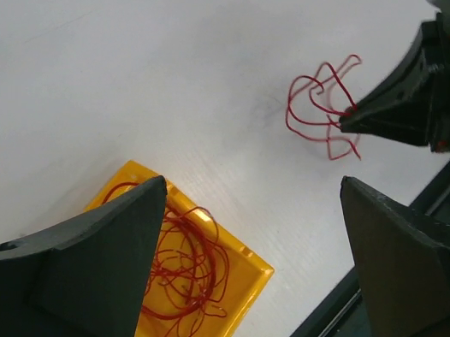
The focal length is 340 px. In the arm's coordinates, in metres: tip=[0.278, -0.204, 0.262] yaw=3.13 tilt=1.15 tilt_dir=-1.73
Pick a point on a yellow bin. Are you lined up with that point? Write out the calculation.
Yellow bin: pixel (251, 273)
Where the gripper would land, going straight down: (194, 205)
Gap right in the image: about 0.057 m
Gap up in the image: about -0.062 m
Image right, in the arm's axes = (cos(yaw), sin(yaw)) = (cos(3.13), sin(3.13)) = (-1.000, 0.012)
Image up, in the arm's axes = (-sin(yaw), cos(yaw)) = (-0.012, -1.000)
Move = gap right * image right + gap up * image up = 0.057 * (-1.000, 0.012) + (-0.062) * (-0.012, -1.000) = (-0.056, 0.063) m
New position = tip + move = (0.278, -0.204) + (-0.056, 0.063) = (0.222, -0.141) m
Distance to move = sqrt((-0.056)^2 + 0.063^2) = 0.084 m
Lined up (within 0.02 m)? 0.084 >= 0.02, so no
